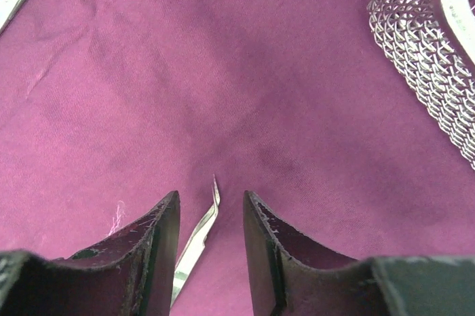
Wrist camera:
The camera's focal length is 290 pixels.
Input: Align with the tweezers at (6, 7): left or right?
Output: From what I can see, left.
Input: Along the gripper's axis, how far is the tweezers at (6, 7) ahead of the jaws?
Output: About 6.5 cm.
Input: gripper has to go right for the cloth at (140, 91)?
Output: No.
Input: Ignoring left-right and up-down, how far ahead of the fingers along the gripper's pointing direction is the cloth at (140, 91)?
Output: 4.3 cm along the approach axis.
